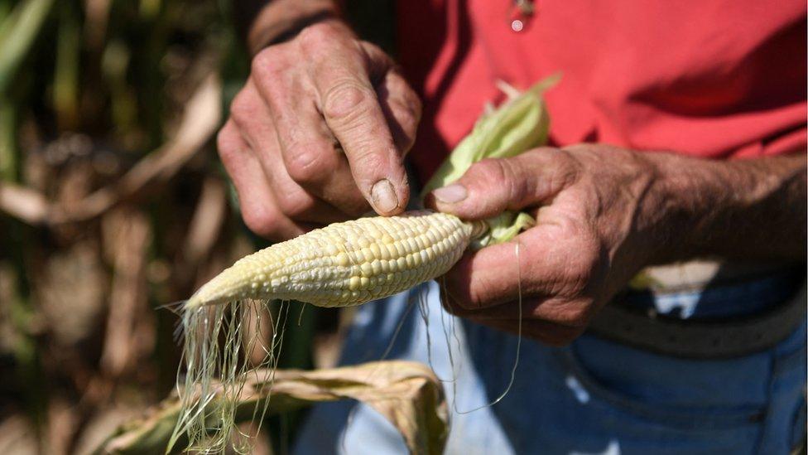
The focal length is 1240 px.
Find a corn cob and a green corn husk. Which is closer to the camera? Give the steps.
Corn cob: pixel (347, 260), depth ≈ 55.9 cm
Green corn husk: pixel (501, 144), depth ≈ 67.3 cm
Comparison: 55.9 < 67.3
Closer: corn cob
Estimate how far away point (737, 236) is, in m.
0.67
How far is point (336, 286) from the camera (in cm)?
56.1
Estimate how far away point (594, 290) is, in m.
0.62
